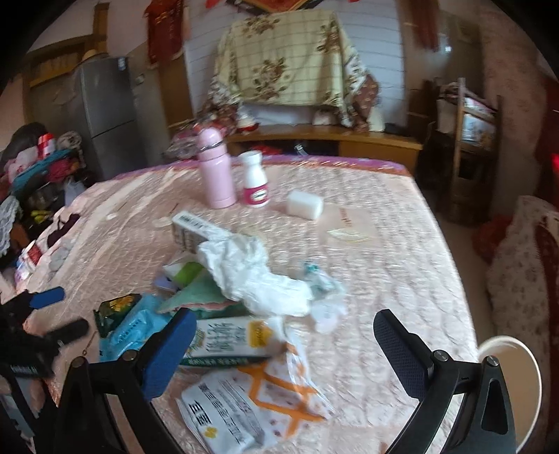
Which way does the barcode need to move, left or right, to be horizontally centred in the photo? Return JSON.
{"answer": "right"}
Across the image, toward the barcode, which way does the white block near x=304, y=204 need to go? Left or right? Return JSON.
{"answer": "left"}
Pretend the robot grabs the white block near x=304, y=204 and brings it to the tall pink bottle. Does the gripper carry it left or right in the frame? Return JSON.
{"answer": "left"}
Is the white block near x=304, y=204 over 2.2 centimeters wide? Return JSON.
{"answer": true}
